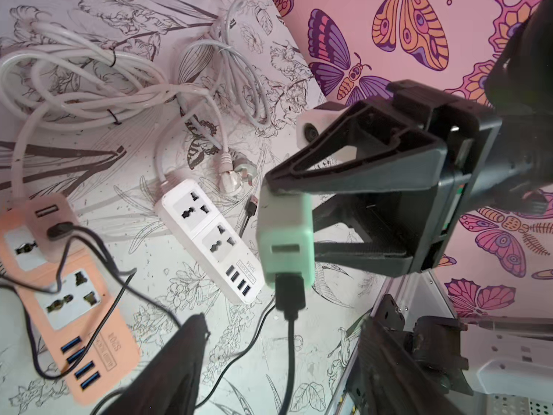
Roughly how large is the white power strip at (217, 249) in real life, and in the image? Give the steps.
Physical size ≈ 15.7 cm
Edge pixels: (170, 190), (255, 297)
Size in the image = √((255 - 170)² + (297 - 190)²) = 137 px
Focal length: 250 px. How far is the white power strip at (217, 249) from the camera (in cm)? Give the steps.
Distance from the camera = focal length × physical size / size in the image = 250 × 15.7 / 137 = 28.6 cm
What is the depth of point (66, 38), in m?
0.274
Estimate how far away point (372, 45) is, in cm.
52.7
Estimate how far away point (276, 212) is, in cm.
11.3
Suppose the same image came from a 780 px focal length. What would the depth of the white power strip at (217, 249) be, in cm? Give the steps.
Distance from the camera = focal length × physical size / size in the image = 780 × 15.7 / 137 = 89.4 cm
